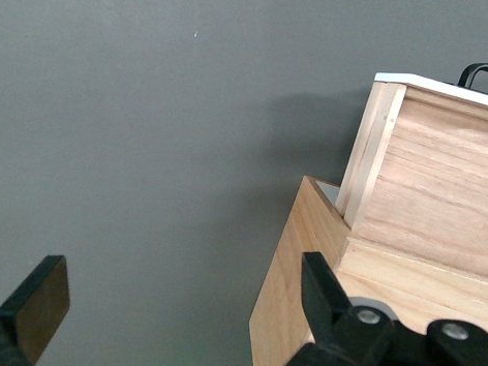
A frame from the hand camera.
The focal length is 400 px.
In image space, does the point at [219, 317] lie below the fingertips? yes
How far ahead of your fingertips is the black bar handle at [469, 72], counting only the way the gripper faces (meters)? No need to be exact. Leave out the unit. 0.25
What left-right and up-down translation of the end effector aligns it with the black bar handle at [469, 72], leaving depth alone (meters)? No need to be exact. right: 0.27 / up: 0.10
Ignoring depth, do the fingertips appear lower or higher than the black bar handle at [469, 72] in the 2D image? lower
